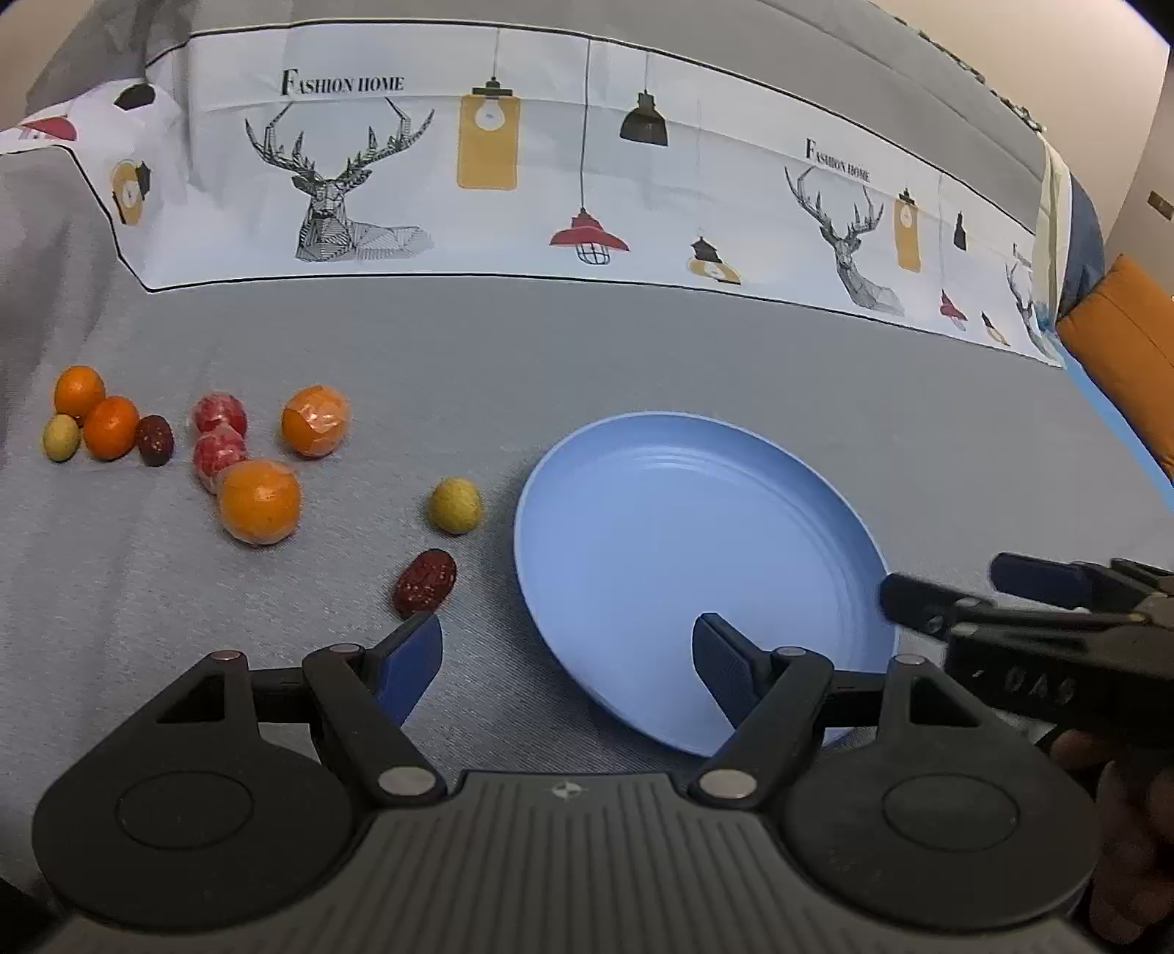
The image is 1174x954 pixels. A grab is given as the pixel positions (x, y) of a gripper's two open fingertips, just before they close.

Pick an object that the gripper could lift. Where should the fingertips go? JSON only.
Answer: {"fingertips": [[271, 470], [350, 394]]}

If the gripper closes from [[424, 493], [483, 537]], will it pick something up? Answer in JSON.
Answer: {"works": true}

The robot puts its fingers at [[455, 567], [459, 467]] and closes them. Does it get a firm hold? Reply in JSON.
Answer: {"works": false, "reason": "blocked"}

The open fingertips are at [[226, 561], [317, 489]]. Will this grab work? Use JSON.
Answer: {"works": true}

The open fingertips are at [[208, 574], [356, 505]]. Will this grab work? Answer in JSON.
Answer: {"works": false, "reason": "slips"}

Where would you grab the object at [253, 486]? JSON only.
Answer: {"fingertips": [[211, 509], [319, 517]]}

